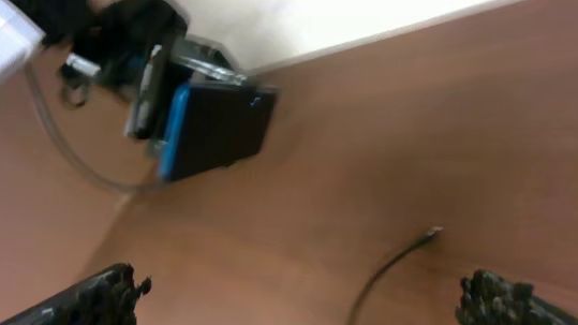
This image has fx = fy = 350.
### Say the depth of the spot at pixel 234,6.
727 millimetres

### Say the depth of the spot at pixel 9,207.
772 millimetres

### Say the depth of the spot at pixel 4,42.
303 millimetres

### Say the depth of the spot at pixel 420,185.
387 millimetres

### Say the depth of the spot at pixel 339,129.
540 millimetres

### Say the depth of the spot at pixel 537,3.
430 millimetres

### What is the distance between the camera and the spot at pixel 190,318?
503 millimetres

